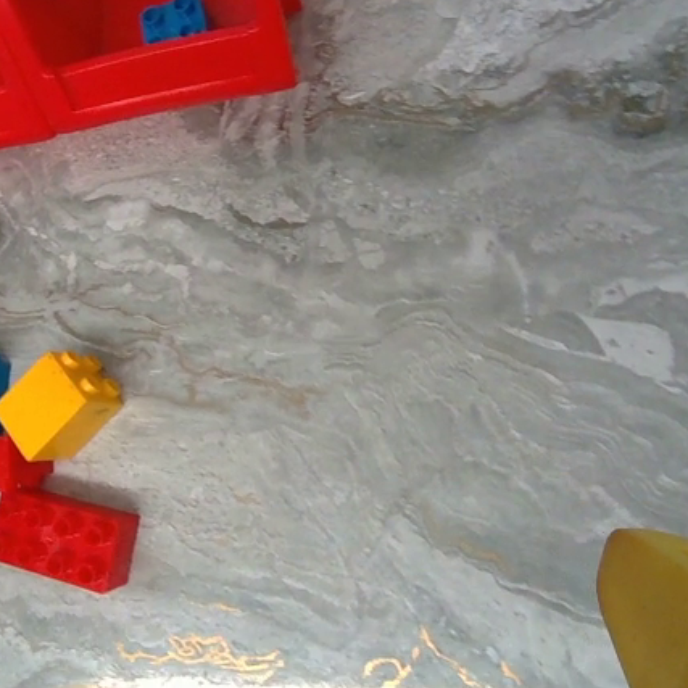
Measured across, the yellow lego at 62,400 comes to two inches.
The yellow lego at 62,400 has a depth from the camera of eleven inches.
